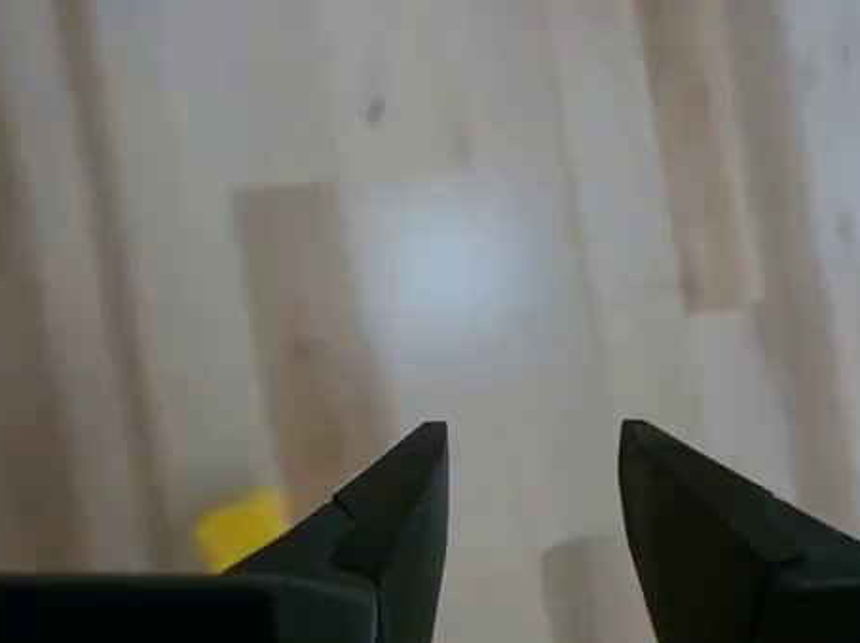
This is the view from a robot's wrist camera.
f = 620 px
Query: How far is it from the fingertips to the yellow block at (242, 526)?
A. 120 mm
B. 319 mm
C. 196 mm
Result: A
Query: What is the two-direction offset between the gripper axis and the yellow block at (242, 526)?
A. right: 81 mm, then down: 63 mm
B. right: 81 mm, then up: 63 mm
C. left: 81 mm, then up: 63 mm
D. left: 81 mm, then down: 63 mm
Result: D
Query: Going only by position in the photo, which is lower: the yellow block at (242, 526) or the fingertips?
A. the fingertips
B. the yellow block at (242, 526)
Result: B
